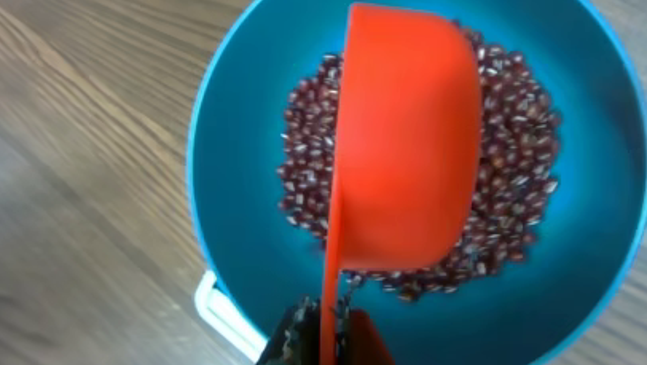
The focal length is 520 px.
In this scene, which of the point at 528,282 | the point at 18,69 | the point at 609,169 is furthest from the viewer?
the point at 18,69

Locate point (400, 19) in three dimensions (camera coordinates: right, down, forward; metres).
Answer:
(0.016, -0.034, 0.106)

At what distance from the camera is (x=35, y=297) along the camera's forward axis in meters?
0.37

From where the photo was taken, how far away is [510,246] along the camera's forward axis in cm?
22.1

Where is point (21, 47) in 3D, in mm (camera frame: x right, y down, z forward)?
(-224, -101, 382)

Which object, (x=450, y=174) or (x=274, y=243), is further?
(x=274, y=243)

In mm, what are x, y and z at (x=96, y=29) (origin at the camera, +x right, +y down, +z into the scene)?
(-159, -107, 358)

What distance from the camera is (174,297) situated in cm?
33.2

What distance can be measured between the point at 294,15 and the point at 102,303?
24.2 centimetres

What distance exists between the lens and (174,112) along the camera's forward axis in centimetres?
33.5

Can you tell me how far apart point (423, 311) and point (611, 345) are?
9.8 centimetres

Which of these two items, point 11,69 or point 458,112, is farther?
point 11,69

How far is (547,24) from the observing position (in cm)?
18.9

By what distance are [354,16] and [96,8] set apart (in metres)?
0.32

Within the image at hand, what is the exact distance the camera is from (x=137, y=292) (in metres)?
0.34

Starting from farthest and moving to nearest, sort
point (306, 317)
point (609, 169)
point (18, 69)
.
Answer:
point (18, 69), point (609, 169), point (306, 317)

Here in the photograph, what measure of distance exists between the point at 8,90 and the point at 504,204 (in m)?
0.36

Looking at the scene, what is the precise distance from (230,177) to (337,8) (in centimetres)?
8.7

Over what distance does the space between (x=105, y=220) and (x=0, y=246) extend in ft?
0.32

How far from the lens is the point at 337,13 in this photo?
0.23 meters

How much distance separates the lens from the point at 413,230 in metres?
0.10

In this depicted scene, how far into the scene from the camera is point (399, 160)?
0.315ft

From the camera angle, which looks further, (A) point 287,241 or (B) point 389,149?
(A) point 287,241
